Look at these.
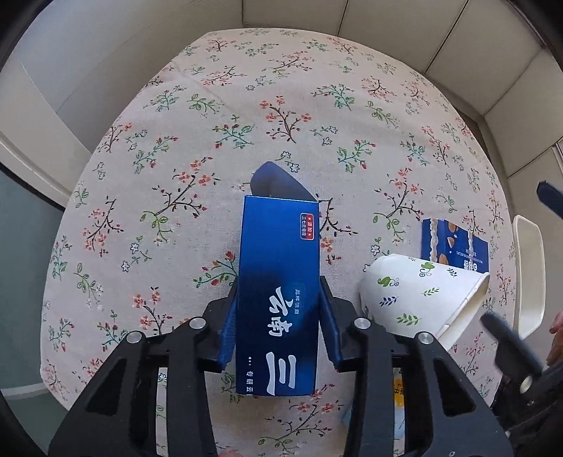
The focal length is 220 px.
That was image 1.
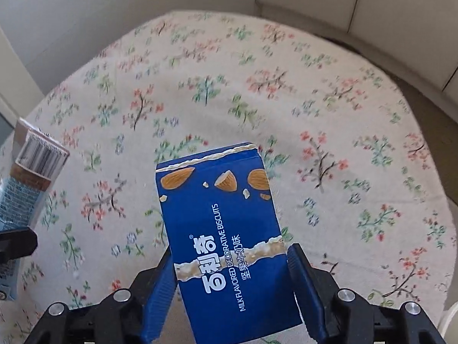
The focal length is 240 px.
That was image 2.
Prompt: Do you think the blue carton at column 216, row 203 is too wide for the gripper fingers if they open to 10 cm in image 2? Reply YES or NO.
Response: NO.

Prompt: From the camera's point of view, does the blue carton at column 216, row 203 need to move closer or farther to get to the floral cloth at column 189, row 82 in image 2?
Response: farther

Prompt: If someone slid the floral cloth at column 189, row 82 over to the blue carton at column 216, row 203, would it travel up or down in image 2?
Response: down

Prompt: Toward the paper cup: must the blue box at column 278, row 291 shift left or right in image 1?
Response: right

